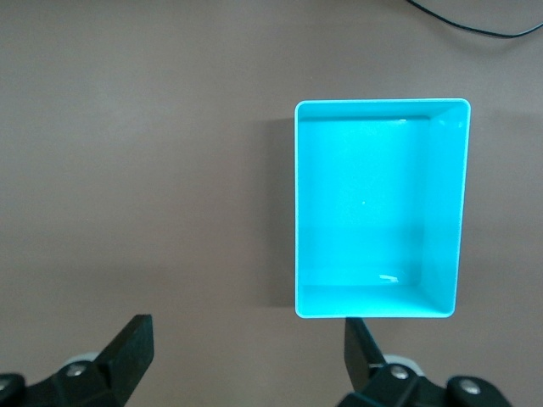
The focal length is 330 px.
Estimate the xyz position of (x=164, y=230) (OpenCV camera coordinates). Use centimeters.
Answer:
(-19.6, 4.6, 58.9)

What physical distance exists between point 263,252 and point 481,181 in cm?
39.8

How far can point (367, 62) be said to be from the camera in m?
0.538

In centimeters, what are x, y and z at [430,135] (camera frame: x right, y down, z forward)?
(26.4, -11.7, 54.9)

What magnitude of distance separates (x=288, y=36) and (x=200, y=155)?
0.805 feet

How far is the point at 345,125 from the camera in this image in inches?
21.77

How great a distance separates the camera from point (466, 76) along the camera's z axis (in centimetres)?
53.7

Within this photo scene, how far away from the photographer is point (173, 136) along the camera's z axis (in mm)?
564

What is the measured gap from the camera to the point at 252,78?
21.54 inches

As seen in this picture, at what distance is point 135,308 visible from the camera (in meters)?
0.613

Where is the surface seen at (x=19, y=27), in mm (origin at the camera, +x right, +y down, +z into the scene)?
(-423, -296, 544)

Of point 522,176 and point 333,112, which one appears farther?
point 522,176

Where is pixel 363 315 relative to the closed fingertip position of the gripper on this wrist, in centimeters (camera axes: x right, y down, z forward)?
(14.6, 10.7, 32.8)

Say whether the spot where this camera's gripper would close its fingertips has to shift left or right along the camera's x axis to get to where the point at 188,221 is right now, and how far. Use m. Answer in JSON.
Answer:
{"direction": "left", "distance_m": 0.140}

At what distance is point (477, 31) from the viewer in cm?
52.7

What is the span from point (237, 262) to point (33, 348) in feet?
1.434

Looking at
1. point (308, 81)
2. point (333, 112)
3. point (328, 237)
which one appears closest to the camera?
point (333, 112)

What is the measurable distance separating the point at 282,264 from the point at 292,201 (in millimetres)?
117

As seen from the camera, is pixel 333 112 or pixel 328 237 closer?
pixel 333 112

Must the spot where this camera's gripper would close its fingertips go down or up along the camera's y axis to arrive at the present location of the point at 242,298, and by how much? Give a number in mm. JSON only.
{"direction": "down", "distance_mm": 114}

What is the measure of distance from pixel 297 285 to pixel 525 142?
0.455 m

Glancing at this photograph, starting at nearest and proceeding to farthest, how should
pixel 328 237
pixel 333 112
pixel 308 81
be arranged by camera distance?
pixel 333 112 < pixel 308 81 < pixel 328 237

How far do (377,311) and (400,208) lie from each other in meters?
0.184

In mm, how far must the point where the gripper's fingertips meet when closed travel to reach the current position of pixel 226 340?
501

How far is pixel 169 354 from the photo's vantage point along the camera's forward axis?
62.5cm

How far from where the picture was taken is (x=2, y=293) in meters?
0.614

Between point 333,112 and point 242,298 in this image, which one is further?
point 242,298
